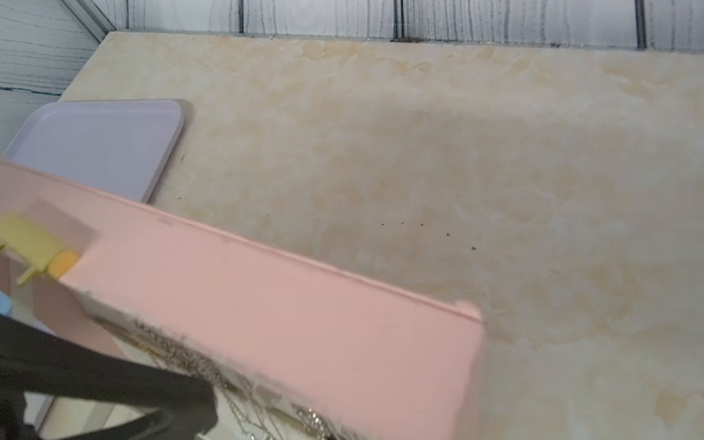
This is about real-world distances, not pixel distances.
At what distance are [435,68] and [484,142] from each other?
10.0 centimetres

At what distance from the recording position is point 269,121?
1.488 ft

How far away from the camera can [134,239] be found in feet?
0.361

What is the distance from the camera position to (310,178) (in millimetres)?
405

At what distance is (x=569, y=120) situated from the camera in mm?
355

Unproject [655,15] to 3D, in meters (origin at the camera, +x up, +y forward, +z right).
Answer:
(0.158, 0.351, 0.251)

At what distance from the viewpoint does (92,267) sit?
107 millimetres

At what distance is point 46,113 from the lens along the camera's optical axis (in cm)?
58.1

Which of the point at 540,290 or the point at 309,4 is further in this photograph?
the point at 309,4

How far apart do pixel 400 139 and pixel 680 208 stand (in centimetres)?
21.6

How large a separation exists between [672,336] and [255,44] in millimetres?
490

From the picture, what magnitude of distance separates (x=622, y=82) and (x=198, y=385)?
1.267 ft

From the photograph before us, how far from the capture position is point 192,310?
0.095 m

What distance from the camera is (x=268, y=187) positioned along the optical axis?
414mm

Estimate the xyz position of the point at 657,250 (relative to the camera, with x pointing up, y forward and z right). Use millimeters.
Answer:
(-19, 294, 208)

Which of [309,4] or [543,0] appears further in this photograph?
[309,4]

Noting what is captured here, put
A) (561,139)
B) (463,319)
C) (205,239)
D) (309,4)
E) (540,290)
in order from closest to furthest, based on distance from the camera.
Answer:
(463,319) → (205,239) → (540,290) → (561,139) → (309,4)
